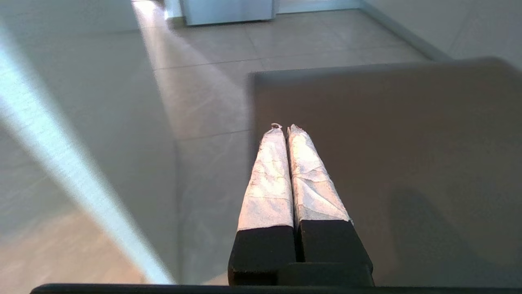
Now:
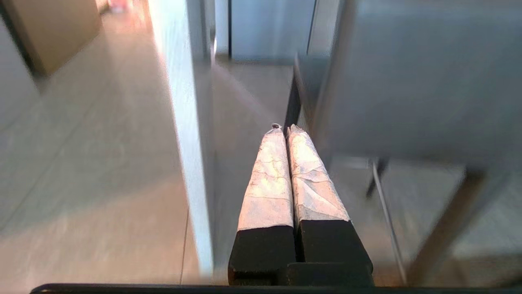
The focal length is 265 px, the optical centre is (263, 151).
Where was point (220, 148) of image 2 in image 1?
[182, 136]
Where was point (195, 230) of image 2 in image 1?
[139, 265]
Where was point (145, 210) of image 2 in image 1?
[95, 227]
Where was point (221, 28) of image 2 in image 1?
out of view
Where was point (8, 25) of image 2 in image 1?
out of view
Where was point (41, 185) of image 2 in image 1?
out of view
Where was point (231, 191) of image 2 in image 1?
[197, 189]
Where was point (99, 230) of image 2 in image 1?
[38, 262]
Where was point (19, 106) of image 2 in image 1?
out of view
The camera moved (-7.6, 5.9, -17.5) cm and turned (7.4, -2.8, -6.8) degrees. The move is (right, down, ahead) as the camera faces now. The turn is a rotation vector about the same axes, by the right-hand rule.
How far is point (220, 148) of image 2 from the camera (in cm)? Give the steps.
In image 1: (182, 136)
Lens distortion: small
Without the rotation = (182, 136) rotated by (-7.4, 2.8, 6.8) degrees = (196, 162)
Shift in x = 196 − 220 = -24 px
Pixels from centre = 196 − 263 = -67 px
Depth = (focal length × move right − pixels from centre × move ahead) ÷ shift = (265 × (-7.6) − (-67) × (-17.5)) ÷ (-24) = (-2014 − 1172.5) ÷ (-24) = -3186.5 ÷ (-24) = 132.8 cm
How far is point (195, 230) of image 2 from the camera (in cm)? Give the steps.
In image 1: (139, 265)
Lens distortion: small
Without the rotation = (139, 265) rotated by (-7.4, 2.8, 6.8) degrees = (132, 289)
Shift in x = 132 − 195 = -63 px
Pixels from centre = 132 − 263 = -131 px
Depth = (focal length × move right − pixels from centre × move ahead) ÷ shift = (265 × (-7.6) − (-131) × (-17.5)) ÷ (-63) = (-2014 − 2292.5) ÷ (-63) = -4306.5 ÷ (-63) = 68.4 cm
